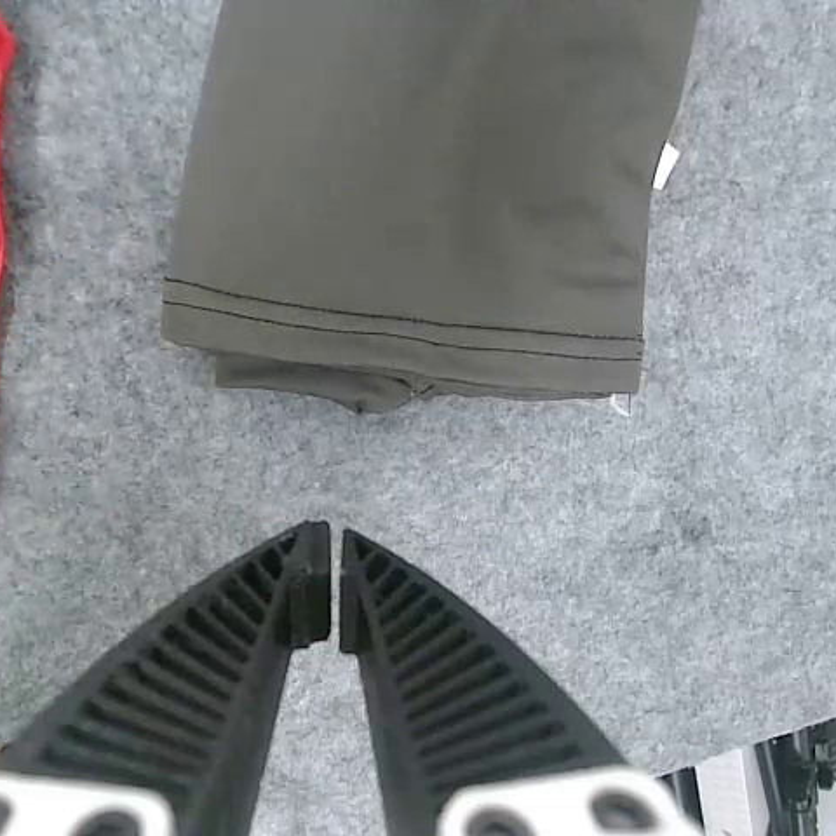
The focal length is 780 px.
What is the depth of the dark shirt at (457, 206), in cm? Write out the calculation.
True span ≈ 14.8 cm
Endpoints: (180, 206), (648, 206)
Apparent span = 648 − 180 = 468 px
Distance from the camera = focal length × true span / apparent span = 780 × 14.8 / 468 = 24.7 cm
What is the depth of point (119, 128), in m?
0.251
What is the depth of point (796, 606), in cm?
33.2
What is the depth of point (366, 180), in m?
0.251
